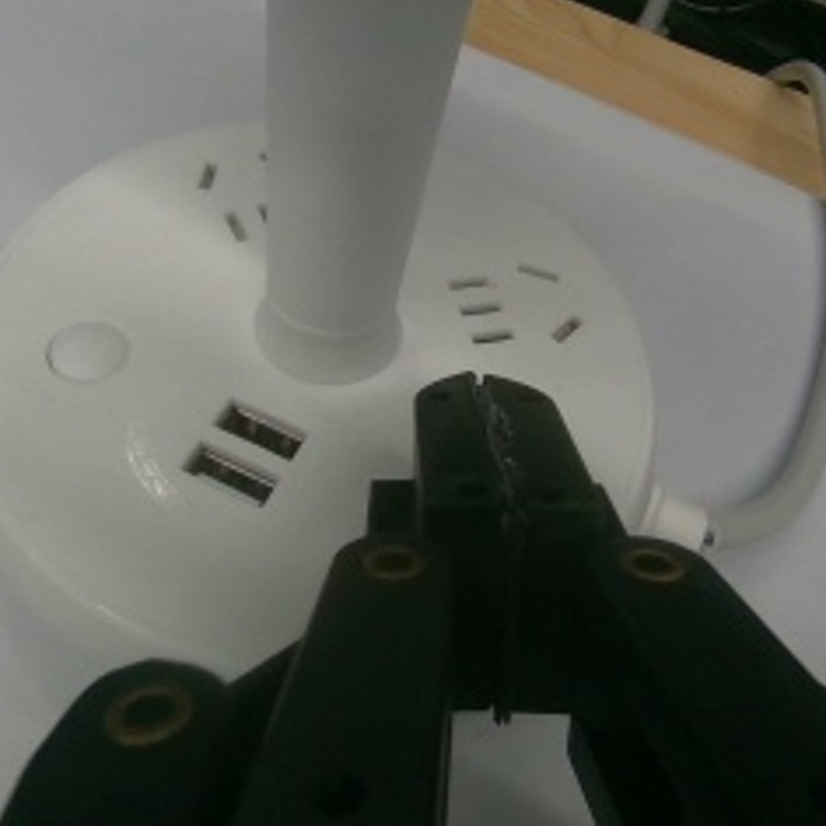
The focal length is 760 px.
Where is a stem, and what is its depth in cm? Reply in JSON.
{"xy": [351, 159], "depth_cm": 7.6}
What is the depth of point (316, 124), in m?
0.083
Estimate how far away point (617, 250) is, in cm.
19.7
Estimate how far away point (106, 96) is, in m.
0.199
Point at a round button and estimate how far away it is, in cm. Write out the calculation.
Position in the image: (89, 351)
Edges: (47, 353), (127, 353)
Apparent span = 127 - 47 = 80 px
Physical span ≈ 1.2 cm
Depth = focal length × physical span / apparent span = 760 × 1.2 / 80 = 11.4 cm
